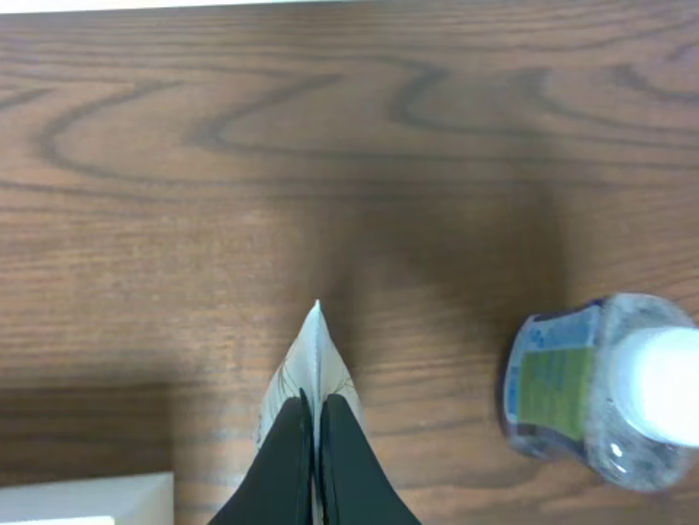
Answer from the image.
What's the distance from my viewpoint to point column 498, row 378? ~29.3 centimetres
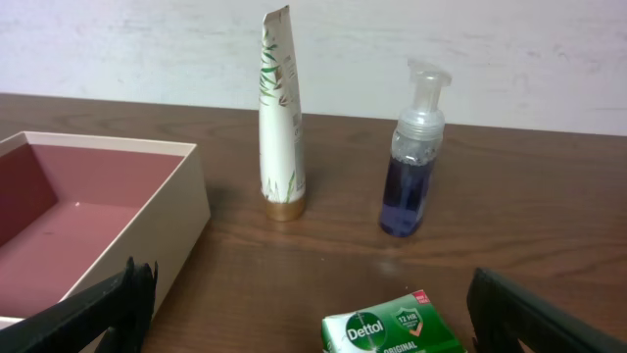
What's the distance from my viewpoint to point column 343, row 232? ~34.2 centimetres
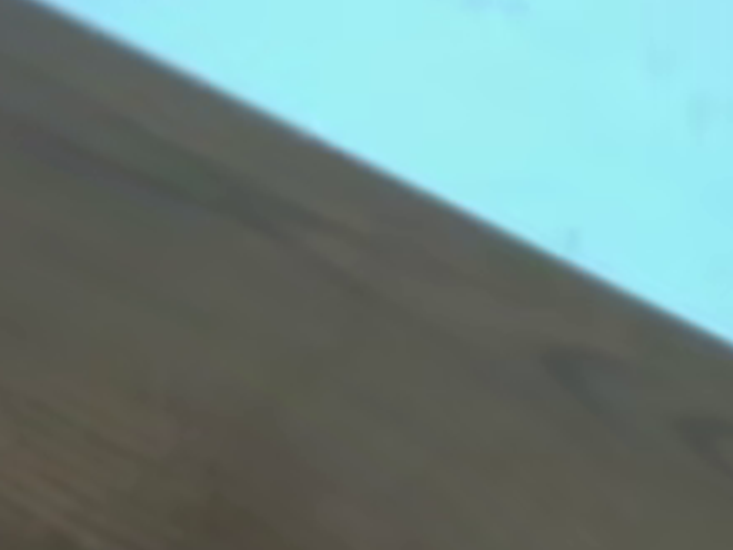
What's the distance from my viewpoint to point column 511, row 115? ~67.1 centimetres
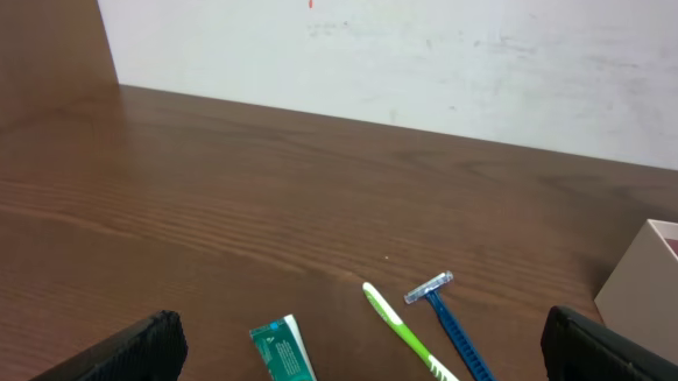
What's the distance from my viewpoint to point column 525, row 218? ~42.2 centimetres
